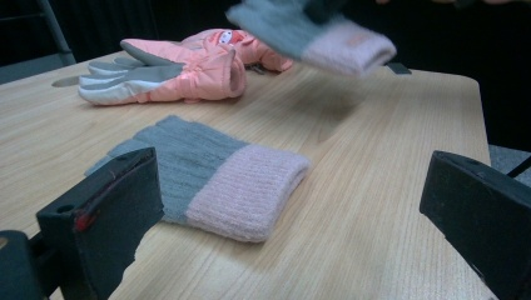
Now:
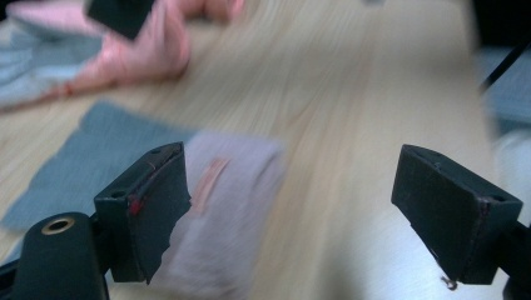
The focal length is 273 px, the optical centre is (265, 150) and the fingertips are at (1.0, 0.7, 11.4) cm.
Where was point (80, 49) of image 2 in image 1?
[165, 73]
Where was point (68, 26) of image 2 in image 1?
[160, 54]
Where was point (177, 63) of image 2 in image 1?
[234, 91]
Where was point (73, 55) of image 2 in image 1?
[158, 76]
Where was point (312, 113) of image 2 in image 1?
[338, 138]
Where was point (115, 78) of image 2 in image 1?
[185, 95]
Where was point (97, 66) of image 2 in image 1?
[174, 84]
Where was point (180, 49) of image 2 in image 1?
[239, 81]
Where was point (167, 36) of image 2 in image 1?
[230, 71]
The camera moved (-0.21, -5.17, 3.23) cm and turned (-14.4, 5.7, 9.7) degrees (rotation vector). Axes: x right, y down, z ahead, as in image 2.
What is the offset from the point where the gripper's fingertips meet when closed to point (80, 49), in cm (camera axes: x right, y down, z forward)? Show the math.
Same point in image 1: (165, 73)
Lens distortion: small
Without the rotation = (165, 73) rotated by (14.4, -5.7, -9.7) degrees = (100, 10)
Parallax in y = 10 - 49 = -39 px
Pixels from centre = 10 - 150 = -140 px
Depth = (focal length * move down - pixels from centre * move ahead) / parallax = (273 * (-5.17) - (-140) * 3.23) / (-39) = (-1411.41 - (-452.2)) / (-39) = -959.21 / (-39) = 24.6 cm
Right of the camera ~ -16.9 cm
Down from the camera ~ -9.2 cm
Offset = (right, down, depth) - fingertips = (-16.9, -9.2, 24.6) - (1.0, 0.7, 11.4) = (-17.9, -9.9, 13.2) cm
Is that point where the fingertips would close? no
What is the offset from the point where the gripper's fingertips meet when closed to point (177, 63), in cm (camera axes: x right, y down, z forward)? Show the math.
Same point in image 1: (234, 91)
Lens distortion: small
Without the rotation = (234, 91) rotated by (14.4, -5.7, -9.7) degrees = (185, 21)
Parallax in y = 21 - 63 = -42 px
Pixels from centre = 21 - 150 = -129 px
Depth = (focal length * move down - pixels from centre * move ahead) / parallax = (273 * (-5.17) - (-129) * 3.23) / (-42) = (-1411.41 - (-416.67)) / (-42) = -994.74 / (-42) = 23.7 cm
Right of the camera = (x - centre x) * depth / focal length = (177 - 265) * 23.7 / 273 = -7.6 cm
Down from the camera = (y - centre y) * depth / focal length = (63 - 150) * 23.7 / 273 = -7.6 cm
Offset = (right, down, depth) - fingertips = (-7.6, -7.6, 23.7) - (1.0, 0.7, 11.4) = (-8.6, -8.3, 12.3) cm
Is that point where the fingertips would close? no
